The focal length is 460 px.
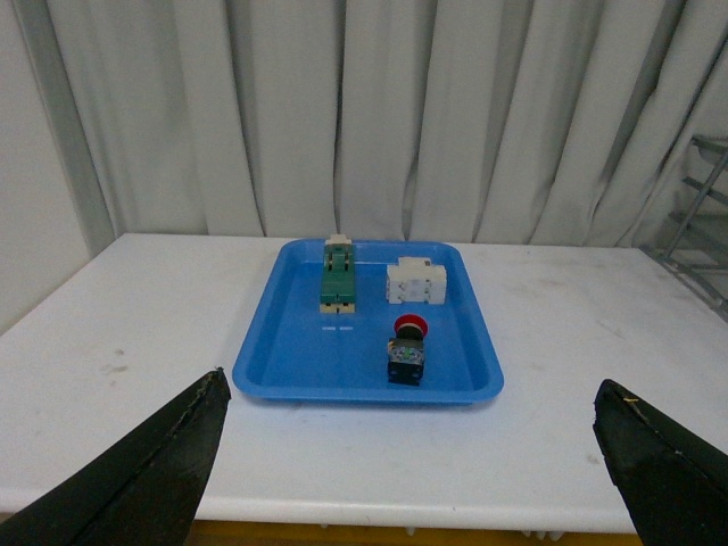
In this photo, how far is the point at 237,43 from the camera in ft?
1.994

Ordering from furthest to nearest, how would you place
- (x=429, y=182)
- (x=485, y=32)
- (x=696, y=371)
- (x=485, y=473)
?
1. (x=429, y=182)
2. (x=485, y=32)
3. (x=696, y=371)
4. (x=485, y=473)

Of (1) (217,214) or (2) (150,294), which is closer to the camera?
(2) (150,294)

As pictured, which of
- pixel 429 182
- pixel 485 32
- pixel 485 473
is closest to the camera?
pixel 485 473

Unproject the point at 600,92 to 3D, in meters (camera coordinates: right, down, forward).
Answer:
(0.319, -0.253, 0.608)

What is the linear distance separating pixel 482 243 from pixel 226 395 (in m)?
0.714

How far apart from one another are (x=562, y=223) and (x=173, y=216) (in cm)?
64.2

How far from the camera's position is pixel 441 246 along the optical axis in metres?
0.685

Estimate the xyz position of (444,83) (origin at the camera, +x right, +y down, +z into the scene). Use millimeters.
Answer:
(109, -265, 612)

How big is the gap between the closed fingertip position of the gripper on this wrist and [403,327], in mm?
401

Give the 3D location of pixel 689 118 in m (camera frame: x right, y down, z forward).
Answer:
(0.460, -0.227, 0.635)

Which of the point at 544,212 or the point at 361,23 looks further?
the point at 544,212

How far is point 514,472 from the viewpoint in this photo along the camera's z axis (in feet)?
1.273

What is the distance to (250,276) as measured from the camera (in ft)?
2.166

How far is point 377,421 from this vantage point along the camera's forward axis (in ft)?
1.424

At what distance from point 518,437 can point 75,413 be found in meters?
0.424

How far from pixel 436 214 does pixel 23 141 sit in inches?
22.63

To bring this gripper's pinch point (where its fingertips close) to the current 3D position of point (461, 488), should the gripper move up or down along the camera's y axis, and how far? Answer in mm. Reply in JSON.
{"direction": "down", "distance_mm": 151}

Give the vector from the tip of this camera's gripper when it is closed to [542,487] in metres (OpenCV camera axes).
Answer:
(0.140, 0.152, 0.274)

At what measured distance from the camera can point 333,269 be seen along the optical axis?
60.7 centimetres

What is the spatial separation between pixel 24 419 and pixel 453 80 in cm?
62.6

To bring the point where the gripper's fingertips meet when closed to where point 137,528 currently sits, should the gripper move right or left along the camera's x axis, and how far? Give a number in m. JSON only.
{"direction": "left", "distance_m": 0.044}

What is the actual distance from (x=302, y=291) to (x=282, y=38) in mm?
337

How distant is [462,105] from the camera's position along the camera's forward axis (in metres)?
0.628

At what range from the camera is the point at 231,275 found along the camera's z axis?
66.3cm

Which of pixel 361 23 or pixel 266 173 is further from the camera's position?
pixel 266 173

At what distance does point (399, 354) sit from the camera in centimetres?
46.6
